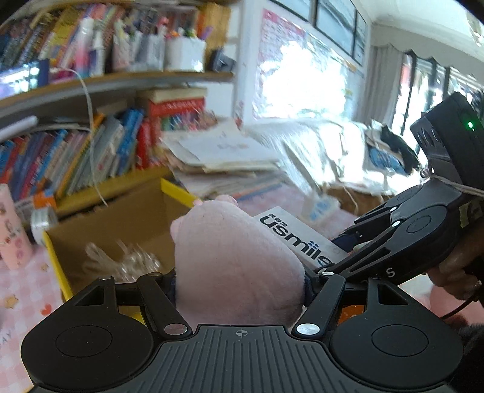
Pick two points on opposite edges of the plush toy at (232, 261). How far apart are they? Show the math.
Actual span ~ 6.2 cm
Edges: (175, 264), (298, 259)
Apparent span = sqrt((298 - 175)**2 + (264 - 259)**2) = 123 px
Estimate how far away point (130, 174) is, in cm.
60.5
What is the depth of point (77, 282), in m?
0.286
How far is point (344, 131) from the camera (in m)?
1.710
